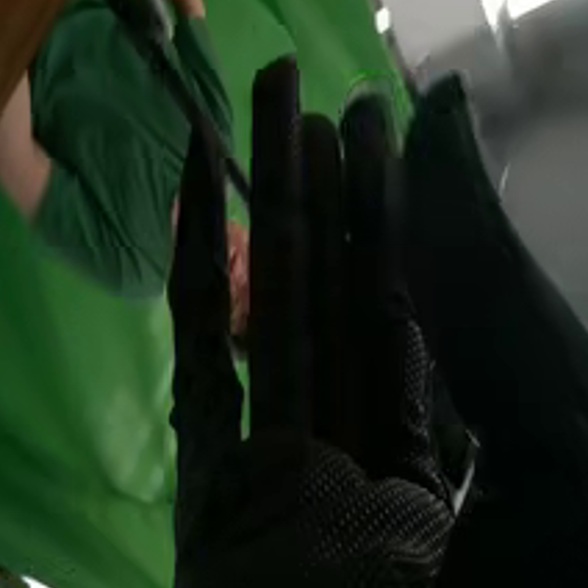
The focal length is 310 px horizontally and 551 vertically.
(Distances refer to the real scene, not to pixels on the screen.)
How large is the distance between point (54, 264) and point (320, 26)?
3.798 feet

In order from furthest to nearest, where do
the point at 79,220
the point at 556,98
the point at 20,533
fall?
1. the point at 556,98
2. the point at 20,533
3. the point at 79,220

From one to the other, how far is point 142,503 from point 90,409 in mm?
295

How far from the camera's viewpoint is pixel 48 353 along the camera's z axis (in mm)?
1131

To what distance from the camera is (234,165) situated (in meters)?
0.409

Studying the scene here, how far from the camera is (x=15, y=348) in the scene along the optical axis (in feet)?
3.625

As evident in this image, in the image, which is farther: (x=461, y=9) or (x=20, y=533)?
(x=461, y=9)

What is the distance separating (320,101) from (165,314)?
0.844 metres

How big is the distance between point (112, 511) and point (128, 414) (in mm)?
226

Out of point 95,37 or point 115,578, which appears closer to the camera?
point 95,37

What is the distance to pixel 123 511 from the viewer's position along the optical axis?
1.253 metres

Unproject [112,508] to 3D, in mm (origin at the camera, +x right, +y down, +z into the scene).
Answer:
(-715, 476, 1242)

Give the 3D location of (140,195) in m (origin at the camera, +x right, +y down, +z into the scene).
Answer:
(-0.369, -0.133, 0.753)

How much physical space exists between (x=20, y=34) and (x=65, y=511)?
1270 mm

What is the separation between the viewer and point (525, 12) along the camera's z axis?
2673mm

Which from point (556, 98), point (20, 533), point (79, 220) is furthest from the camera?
point (556, 98)

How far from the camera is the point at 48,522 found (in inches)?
47.01

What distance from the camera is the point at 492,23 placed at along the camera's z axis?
2.864 m

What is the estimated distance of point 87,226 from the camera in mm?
722

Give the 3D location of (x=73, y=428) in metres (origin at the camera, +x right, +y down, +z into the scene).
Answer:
(-0.823, 0.282, 1.177)

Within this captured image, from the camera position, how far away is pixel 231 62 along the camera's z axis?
1204mm

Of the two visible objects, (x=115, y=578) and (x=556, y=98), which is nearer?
(x=115, y=578)

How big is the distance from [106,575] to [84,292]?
2.095 feet
